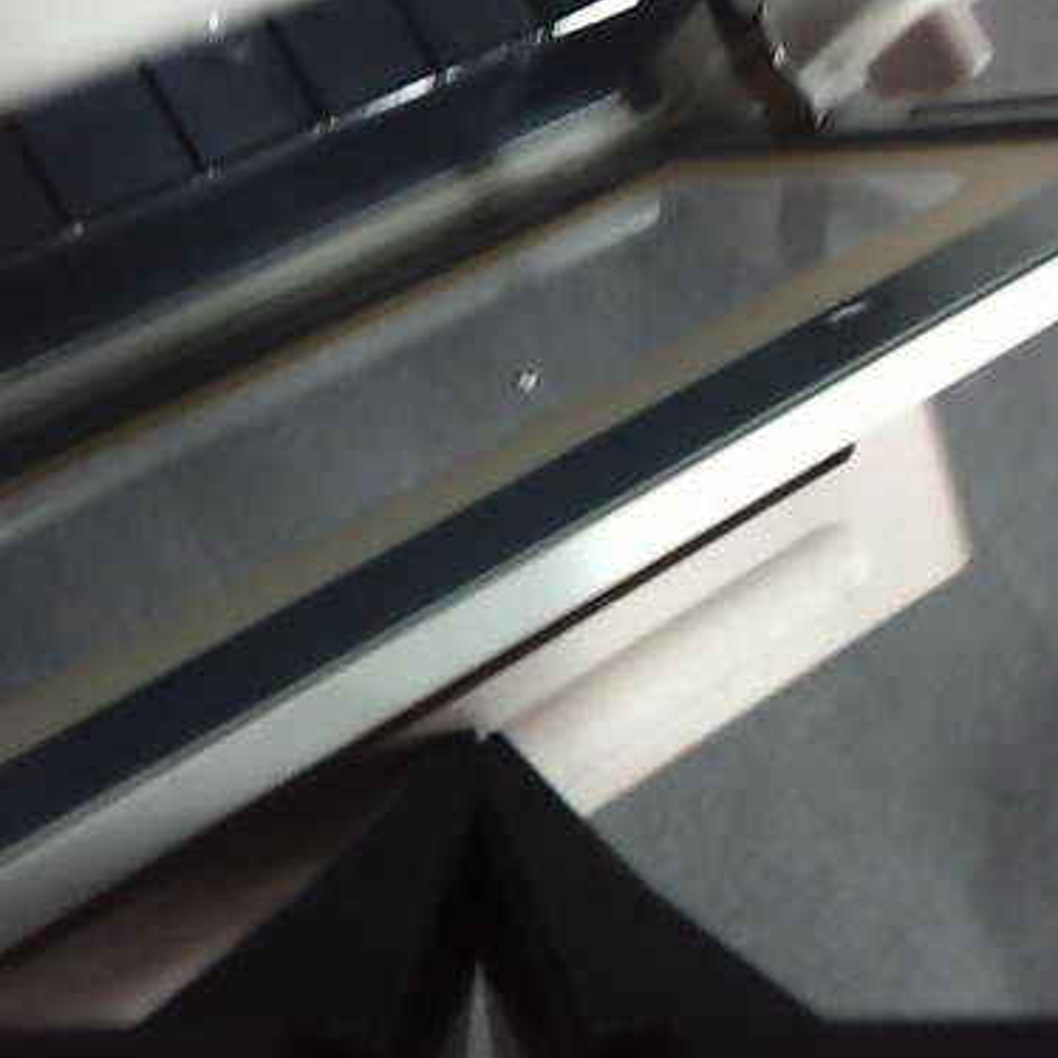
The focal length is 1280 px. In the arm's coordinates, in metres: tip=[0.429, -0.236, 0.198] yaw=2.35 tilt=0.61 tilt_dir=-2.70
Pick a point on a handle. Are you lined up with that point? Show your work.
Handle: pixel (734, 629)
Where the gripper would land if lowered straight down: (306, 814)
Gap right in the image: about 0.038 m
Gap up in the image: about 0.023 m
Image right, in the arm's axes = (cos(yaw), sin(yaw)) = (cos(2.35), sin(2.35)) = (-0.703, 0.711)
Image up, in the arm's axes = (-sin(yaw), cos(yaw)) = (-0.711, -0.703)
Move = gap right * image right + gap up * image up = 0.038 * (-0.703, 0.711) + 0.023 * (-0.711, -0.703) = (-0.043, 0.011) m
Goal = tip + move = (0.429, -0.236) + (-0.043, 0.011) = (0.386, -0.225) m
Distance to move = sqrt((-0.043)^2 + 0.011^2) = 0.044 m
Lined up (within 0.02 m)? 0.044 >= 0.02, so no
